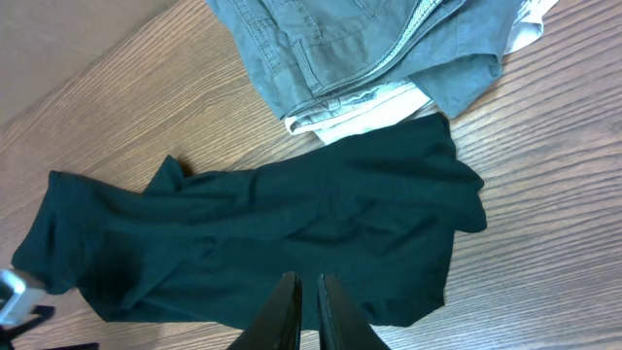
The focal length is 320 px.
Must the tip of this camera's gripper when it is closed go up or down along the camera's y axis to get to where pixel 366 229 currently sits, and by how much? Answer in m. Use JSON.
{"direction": "down", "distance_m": 0.025}

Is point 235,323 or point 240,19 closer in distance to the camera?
point 240,19

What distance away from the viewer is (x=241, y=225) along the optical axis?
0.376 metres

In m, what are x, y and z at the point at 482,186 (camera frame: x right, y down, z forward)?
(0.169, 0.012, 0.305)

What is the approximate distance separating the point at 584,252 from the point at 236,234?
348 mm

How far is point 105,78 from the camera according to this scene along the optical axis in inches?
19.85

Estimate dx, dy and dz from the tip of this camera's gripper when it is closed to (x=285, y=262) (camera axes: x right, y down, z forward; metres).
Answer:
(-0.026, 0.069, 0.271)

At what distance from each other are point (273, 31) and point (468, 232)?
0.264m

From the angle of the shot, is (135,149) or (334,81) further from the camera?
(135,149)

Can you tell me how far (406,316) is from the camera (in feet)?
1.049

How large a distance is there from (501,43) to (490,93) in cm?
8.6

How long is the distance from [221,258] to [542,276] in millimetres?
343

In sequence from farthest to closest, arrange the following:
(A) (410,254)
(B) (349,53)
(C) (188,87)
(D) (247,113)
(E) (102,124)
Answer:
(E) (102,124) > (C) (188,87) > (D) (247,113) > (A) (410,254) > (B) (349,53)

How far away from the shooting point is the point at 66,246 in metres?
0.495

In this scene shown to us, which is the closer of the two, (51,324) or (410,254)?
(410,254)

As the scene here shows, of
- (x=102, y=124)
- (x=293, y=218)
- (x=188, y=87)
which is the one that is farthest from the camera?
(x=102, y=124)

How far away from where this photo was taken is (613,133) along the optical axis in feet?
0.898

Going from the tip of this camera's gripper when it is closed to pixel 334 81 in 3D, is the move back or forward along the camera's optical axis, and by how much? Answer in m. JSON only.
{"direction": "forward", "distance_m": 0.174}

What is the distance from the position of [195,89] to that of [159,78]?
7.2cm

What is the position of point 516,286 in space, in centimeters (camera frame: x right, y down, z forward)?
(19.7, 10.6, 29.5)

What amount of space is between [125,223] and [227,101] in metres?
0.222

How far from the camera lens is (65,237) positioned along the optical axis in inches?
19.58

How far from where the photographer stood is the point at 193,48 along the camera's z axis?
1.450ft

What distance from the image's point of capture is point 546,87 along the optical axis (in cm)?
29.2

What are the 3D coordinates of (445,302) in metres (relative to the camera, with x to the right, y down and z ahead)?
(0.138, 0.130, 0.315)

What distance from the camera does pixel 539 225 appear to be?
0.290 m

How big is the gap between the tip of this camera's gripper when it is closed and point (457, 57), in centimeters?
22.1
